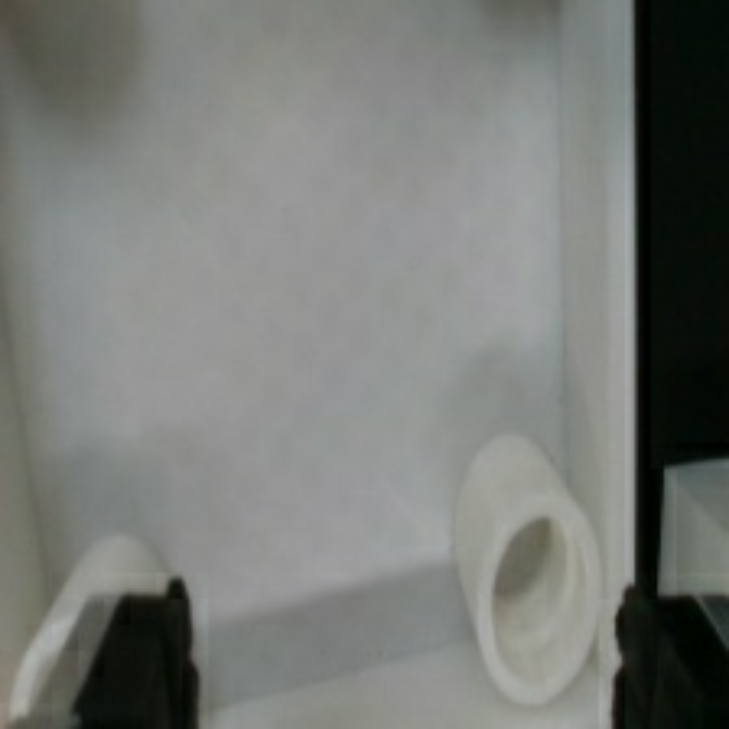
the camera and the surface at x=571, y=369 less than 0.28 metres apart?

yes

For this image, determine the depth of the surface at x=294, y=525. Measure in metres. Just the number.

0.152

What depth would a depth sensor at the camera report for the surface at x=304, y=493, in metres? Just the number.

0.151

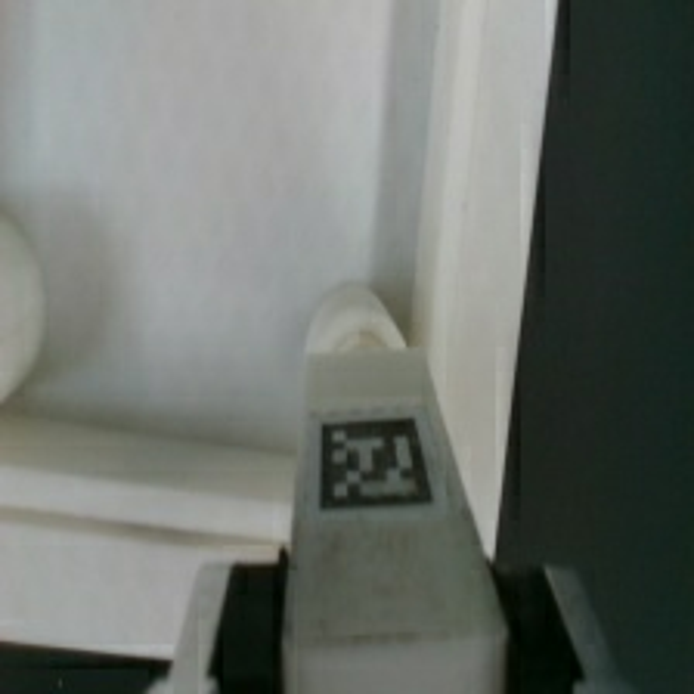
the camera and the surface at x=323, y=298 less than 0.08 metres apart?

no

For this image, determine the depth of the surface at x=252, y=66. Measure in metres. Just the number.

0.152

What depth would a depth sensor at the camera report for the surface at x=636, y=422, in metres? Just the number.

0.179

